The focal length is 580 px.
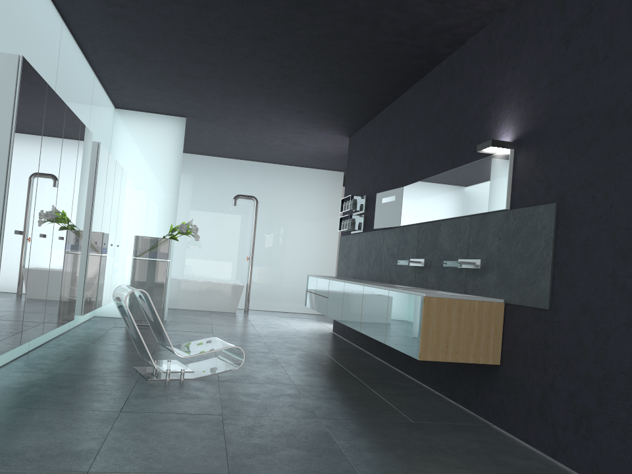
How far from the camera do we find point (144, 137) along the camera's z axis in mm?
10712

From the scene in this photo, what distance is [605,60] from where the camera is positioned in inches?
158

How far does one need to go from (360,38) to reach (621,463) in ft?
15.9

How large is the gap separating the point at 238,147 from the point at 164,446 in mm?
10199

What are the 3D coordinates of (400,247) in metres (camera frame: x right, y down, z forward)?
(1.12, 0.14, 7.75)

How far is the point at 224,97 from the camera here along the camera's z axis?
9324mm

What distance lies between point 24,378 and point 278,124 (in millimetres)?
6790

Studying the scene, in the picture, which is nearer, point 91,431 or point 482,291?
point 91,431

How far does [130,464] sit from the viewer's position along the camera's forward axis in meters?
3.34

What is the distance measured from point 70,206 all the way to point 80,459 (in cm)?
344

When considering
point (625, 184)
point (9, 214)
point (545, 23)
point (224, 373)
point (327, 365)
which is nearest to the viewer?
point (625, 184)

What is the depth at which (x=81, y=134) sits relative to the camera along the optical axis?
20.9 feet

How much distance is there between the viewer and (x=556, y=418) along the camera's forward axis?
13.5ft

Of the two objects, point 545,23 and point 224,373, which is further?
point 224,373

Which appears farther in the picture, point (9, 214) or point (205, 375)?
point (205, 375)

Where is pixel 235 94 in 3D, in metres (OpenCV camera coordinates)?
(-1.25, -2.21, 9.12)

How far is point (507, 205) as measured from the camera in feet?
16.6

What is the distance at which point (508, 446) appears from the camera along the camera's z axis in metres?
4.39

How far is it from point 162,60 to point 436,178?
3.97 metres

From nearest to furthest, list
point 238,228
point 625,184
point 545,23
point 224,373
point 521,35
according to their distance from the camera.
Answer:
point 625,184 → point 545,23 → point 521,35 → point 224,373 → point 238,228

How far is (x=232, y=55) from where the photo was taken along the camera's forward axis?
7405 millimetres

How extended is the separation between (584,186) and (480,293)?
1634 mm

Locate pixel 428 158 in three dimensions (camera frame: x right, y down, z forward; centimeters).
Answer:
(137, -96, 710)
